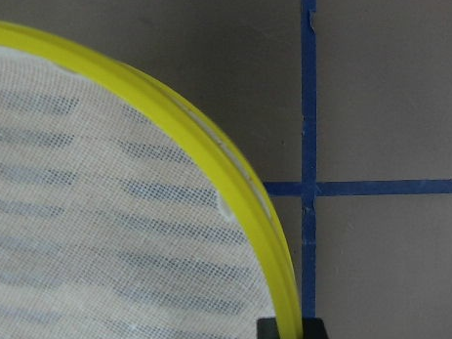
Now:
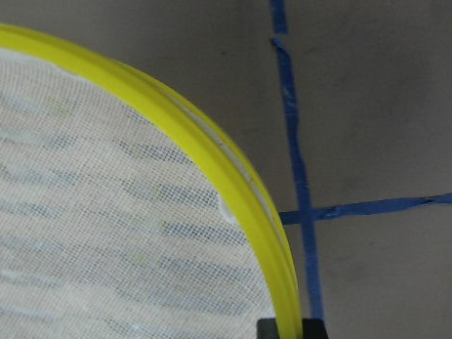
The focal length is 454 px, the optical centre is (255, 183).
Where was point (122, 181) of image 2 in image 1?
moved
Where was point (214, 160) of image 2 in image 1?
moved
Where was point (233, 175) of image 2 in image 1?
moved
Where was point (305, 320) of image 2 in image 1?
on the gripper
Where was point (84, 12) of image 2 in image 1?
out of view
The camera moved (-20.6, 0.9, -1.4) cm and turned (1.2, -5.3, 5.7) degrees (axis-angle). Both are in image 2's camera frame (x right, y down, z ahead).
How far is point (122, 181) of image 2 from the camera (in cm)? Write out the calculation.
Same point in image 1: it moved, so can't triangulate
Depth ~ 16.9 cm
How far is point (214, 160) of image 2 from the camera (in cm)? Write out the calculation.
Same point in image 1: it moved, so can't triangulate
Depth ~ 13.3 cm
